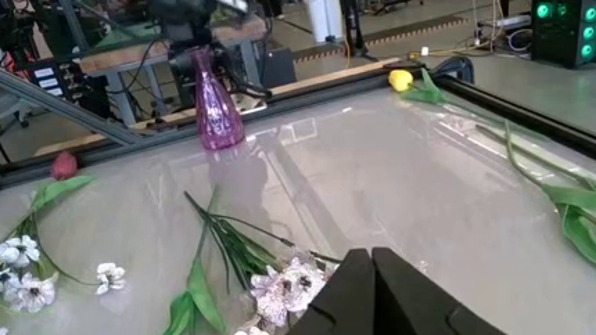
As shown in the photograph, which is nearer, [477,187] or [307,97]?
[477,187]

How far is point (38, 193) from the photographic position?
2.048 ft

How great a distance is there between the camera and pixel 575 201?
0.363m

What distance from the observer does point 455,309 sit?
0.070m

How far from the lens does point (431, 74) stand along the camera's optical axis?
0.760 m

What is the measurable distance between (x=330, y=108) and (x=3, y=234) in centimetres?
49.6

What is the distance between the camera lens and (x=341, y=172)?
53.0 cm

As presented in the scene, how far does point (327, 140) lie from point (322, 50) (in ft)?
13.102

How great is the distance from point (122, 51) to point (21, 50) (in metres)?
0.440

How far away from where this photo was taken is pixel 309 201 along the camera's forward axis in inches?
19.02

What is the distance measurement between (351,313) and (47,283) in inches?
17.24

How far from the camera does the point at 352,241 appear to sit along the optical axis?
401 mm

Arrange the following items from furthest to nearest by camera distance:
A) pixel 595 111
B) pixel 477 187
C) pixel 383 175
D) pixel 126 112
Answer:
pixel 595 111 → pixel 126 112 → pixel 383 175 → pixel 477 187

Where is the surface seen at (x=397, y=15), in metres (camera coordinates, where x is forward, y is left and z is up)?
(5.276, -1.163, 1.763)

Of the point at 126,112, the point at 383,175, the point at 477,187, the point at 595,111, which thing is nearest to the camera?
the point at 477,187

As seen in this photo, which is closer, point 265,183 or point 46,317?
point 46,317

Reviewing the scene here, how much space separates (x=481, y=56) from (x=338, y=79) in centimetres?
341.1

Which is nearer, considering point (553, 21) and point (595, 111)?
point (595, 111)

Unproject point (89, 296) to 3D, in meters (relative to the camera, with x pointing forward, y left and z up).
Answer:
(0.406, 0.188, -0.118)

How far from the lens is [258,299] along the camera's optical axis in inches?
11.99

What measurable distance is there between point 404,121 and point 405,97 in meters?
0.106

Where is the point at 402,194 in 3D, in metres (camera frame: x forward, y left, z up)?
(0.456, -0.108, -0.028)

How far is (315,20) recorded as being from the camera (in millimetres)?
4419
